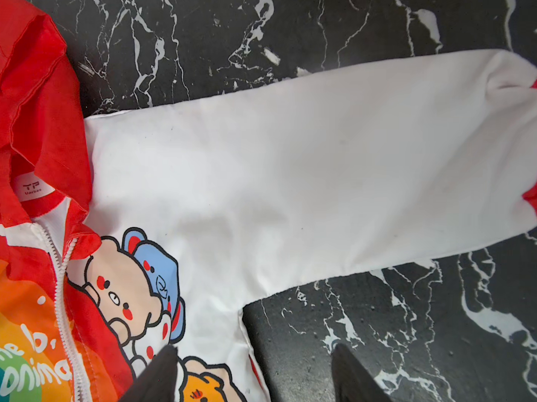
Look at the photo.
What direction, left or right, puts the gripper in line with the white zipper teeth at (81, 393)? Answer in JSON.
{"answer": "left"}
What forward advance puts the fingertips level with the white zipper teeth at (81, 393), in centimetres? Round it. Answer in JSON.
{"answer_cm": 8}
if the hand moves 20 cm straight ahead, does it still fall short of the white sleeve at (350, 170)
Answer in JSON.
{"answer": false}
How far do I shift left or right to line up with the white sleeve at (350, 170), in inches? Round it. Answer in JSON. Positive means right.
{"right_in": 3}
